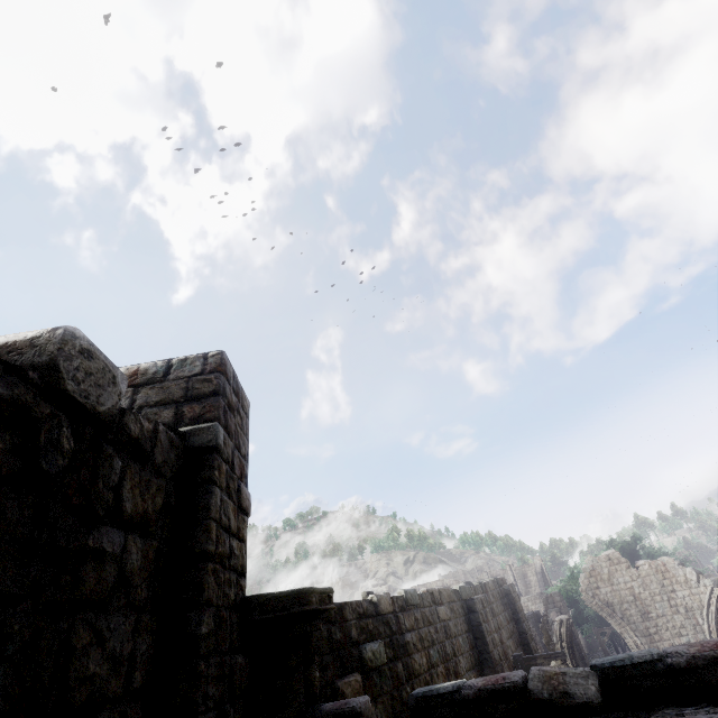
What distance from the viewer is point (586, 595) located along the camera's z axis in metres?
18.0

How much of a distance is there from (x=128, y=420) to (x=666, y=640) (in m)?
23.8

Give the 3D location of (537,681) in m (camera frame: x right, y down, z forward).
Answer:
(1.52, 2.74, 3.05)

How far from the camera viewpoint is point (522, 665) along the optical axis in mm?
10891

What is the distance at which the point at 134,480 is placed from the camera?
2.69 m

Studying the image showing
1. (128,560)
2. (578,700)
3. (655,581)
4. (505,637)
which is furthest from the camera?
(655,581)

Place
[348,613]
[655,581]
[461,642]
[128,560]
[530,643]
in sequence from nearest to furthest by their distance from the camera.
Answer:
[128,560], [348,613], [461,642], [530,643], [655,581]

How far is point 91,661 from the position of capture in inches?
80.3

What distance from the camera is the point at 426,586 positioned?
59938 mm

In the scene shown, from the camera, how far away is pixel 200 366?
4316 millimetres

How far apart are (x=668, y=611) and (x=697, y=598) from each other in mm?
1361

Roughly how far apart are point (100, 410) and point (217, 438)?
1.42m

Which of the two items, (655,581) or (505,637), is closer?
(505,637)

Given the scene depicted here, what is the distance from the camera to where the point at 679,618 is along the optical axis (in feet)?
52.9

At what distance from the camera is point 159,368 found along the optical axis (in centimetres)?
431

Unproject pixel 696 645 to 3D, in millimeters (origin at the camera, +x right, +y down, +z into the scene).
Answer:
(2610, 2219, 2779)

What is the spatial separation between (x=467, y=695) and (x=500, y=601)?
1497cm

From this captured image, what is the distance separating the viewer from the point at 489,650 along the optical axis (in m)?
11.3

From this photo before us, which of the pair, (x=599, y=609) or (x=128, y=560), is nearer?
(x=128, y=560)

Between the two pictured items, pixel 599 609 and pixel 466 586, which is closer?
pixel 466 586

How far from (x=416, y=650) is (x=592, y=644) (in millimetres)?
76382

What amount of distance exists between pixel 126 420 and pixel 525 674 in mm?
4082

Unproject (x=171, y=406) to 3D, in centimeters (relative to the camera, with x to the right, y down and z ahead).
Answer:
(-209, 53, 400)
